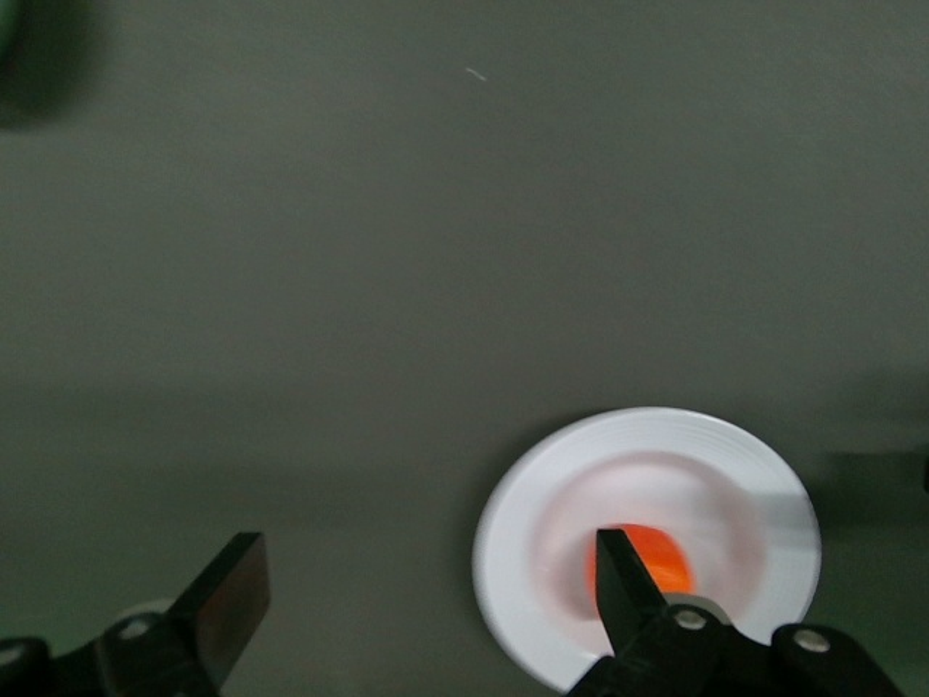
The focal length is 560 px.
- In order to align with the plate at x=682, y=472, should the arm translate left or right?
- Right, judging by the image.
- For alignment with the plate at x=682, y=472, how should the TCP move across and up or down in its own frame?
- Shift 15.5 cm to the right and 3.6 cm down.
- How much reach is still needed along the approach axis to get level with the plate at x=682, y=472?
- 21.3 cm from the fingertips.
